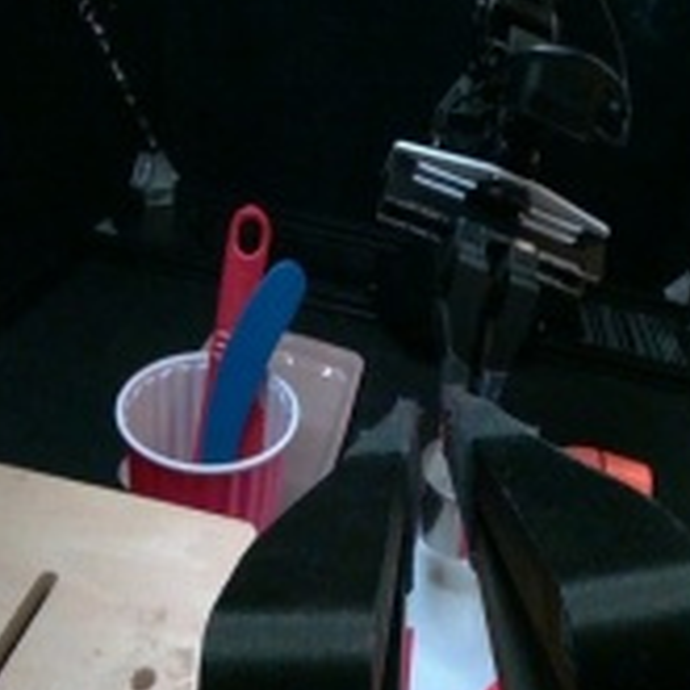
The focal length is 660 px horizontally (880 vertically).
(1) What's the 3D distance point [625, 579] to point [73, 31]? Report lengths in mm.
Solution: I'd say 846 mm.
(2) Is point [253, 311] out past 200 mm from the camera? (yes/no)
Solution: yes
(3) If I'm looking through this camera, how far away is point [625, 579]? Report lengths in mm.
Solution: 61 mm.
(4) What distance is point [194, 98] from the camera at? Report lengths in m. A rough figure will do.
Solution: Depth: 1.01 m.
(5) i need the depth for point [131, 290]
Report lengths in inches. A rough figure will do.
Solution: The depth is 30 in.
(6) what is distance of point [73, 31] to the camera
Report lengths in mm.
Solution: Maybe 780 mm.
